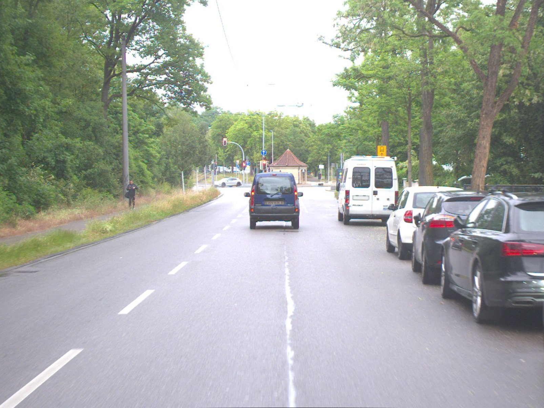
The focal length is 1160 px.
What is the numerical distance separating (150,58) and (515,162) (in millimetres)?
35465

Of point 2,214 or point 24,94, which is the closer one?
point 2,214

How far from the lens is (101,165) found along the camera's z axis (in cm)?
7128

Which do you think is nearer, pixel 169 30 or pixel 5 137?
pixel 5 137

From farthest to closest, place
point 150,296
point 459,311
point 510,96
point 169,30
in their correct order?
point 169,30 → point 510,96 → point 150,296 → point 459,311

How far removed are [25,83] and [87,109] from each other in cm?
2874

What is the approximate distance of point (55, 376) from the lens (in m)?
9.22

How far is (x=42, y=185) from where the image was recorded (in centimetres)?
5196

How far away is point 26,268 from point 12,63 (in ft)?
76.8

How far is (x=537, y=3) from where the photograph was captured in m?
33.1

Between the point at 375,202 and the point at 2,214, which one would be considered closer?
the point at 2,214

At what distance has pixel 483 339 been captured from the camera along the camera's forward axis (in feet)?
37.2

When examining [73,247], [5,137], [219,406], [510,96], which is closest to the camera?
[219,406]

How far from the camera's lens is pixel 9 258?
2269 centimetres

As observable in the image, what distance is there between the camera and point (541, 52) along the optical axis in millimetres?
32272

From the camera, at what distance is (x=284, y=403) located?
7.97m

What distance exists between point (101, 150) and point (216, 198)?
33.8ft

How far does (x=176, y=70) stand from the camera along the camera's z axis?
77615 millimetres

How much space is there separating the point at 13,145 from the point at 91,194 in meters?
6.83

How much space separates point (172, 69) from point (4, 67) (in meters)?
34.5

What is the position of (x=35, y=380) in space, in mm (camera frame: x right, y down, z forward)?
(-1811, 1348, 8967)

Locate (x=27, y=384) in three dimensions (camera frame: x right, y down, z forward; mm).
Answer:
(-1850, 1356, 8830)

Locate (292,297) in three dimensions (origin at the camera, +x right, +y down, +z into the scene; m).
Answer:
(0.28, 1.24, 15.57)
